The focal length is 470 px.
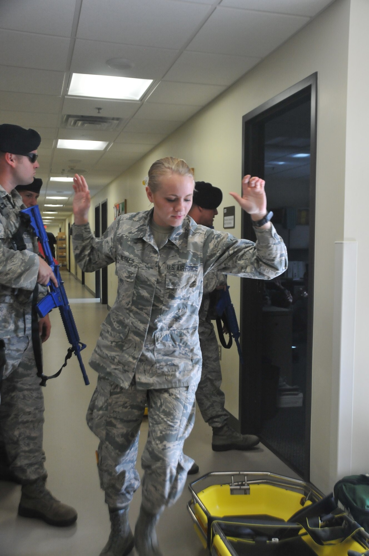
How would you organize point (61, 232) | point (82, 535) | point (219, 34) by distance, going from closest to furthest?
point (82, 535) < point (219, 34) < point (61, 232)

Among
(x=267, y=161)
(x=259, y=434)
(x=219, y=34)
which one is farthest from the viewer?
(x=267, y=161)

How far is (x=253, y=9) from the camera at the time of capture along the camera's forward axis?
8.14ft

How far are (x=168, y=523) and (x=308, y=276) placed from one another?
1549mm

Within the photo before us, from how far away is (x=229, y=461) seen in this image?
2947 millimetres

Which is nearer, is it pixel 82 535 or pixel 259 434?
pixel 82 535

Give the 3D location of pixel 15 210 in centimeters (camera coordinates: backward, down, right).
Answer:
(-214, -31, -78)

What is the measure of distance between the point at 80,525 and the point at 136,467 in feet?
2.24

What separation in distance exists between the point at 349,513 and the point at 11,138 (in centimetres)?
233

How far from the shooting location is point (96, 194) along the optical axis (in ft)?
38.8

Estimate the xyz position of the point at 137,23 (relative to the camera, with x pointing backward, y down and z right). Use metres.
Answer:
(-2.70, -1.48, -0.27)

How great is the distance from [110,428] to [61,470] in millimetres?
1177

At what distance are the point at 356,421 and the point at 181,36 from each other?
244cm

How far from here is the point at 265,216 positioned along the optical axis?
5.54ft

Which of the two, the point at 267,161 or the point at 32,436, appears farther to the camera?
the point at 267,161

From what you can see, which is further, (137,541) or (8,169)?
(8,169)

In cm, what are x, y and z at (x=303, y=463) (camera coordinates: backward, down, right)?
(-290, 115, 74)

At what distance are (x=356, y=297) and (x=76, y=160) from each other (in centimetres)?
580

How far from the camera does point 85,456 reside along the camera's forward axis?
2.98 metres

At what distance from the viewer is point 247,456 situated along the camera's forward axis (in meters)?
3.05

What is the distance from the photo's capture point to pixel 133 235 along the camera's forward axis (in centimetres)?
186

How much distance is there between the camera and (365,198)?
7.66 feet

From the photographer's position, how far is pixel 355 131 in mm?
2297
